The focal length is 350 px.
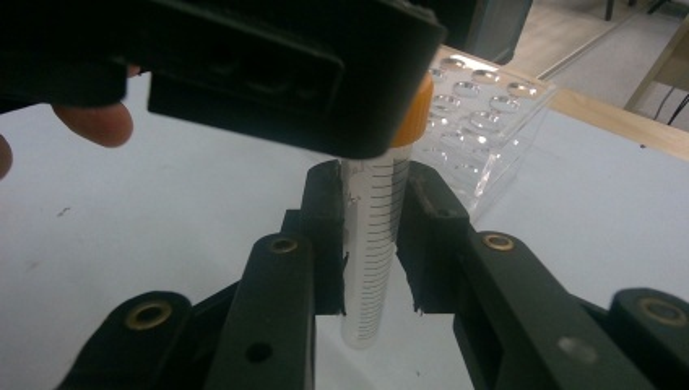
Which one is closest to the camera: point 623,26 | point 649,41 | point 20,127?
point 20,127

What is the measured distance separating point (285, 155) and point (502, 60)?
6.025 ft

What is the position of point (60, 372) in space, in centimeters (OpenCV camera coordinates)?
(-12.8, 8.1, 15.9)

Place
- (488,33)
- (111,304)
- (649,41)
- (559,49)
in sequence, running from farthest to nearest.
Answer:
(649,41) > (559,49) > (488,33) > (111,304)

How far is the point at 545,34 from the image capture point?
7.552 feet

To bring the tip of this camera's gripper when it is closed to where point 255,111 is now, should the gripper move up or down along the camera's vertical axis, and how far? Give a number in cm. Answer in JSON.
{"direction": "up", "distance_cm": 1.8}

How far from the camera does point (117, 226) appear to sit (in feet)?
0.718

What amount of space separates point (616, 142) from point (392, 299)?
253 millimetres

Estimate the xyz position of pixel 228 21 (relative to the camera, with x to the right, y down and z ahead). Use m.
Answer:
(-0.014, -0.020, 0.042)

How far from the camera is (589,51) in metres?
2.162

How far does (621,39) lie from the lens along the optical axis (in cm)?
231.0

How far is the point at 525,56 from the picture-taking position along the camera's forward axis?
2.049m

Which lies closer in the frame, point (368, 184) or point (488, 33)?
point (368, 184)

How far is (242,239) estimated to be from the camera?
0.215 meters

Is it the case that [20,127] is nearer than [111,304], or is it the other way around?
[111,304]

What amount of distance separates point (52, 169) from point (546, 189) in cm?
35.8

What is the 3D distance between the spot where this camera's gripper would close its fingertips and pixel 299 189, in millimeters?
142

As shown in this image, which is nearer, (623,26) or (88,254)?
(88,254)

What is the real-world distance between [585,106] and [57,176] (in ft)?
1.610

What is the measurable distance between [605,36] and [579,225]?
2.860 metres

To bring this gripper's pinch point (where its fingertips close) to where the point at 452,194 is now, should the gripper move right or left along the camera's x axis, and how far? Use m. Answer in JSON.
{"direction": "right", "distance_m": 0.017}

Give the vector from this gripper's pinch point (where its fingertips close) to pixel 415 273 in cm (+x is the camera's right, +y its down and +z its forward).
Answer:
(0.8, 1.2, -2.8)

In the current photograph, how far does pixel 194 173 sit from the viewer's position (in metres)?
0.256

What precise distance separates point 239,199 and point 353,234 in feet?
0.548

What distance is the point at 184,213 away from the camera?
22.8 centimetres

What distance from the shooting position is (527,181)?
0.262 m

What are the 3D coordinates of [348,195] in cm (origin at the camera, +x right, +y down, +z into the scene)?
(0.1, 0.0, 8.5)
